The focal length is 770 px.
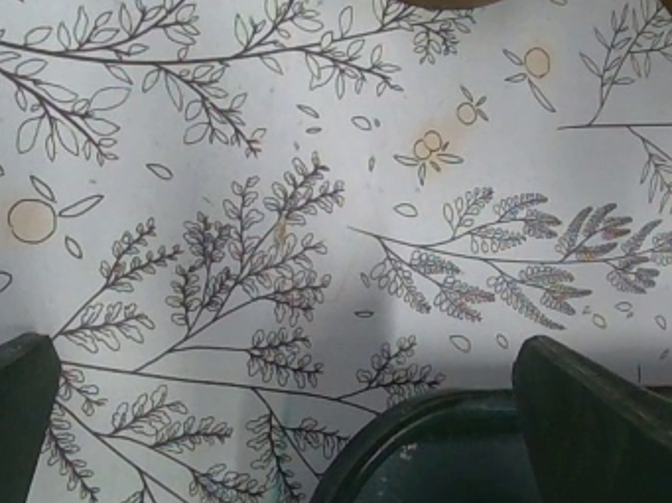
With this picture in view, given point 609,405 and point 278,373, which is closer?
point 609,405

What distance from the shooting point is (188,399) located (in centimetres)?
16.2

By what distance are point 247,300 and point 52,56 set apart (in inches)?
2.53

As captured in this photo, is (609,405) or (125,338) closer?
(609,405)

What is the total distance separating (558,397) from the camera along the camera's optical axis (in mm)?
130

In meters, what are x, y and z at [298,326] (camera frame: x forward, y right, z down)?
(0.174, -0.009, 0.017)

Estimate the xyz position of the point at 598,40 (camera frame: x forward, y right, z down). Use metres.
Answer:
(0.215, 0.073, -0.058)

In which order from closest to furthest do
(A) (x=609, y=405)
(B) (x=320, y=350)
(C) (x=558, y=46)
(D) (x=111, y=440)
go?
(A) (x=609, y=405) < (D) (x=111, y=440) < (B) (x=320, y=350) < (C) (x=558, y=46)

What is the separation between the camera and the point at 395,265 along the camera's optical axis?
0.185m

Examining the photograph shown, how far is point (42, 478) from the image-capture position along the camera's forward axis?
0.148 meters

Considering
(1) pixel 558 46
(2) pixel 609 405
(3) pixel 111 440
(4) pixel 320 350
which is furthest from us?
(1) pixel 558 46

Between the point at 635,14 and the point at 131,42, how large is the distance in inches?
5.74

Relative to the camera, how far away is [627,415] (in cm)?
10.4

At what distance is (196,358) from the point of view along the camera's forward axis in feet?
0.534

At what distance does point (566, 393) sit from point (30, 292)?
0.101 m

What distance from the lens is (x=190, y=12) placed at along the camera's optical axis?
16.1 cm

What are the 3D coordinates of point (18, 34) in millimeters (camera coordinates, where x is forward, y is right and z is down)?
(145, -61, -42)

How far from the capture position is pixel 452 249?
193 mm

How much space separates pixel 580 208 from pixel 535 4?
0.183 ft

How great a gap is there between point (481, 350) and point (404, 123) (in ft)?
0.199

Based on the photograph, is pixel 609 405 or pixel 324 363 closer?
pixel 609 405

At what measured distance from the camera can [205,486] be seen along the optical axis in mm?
164
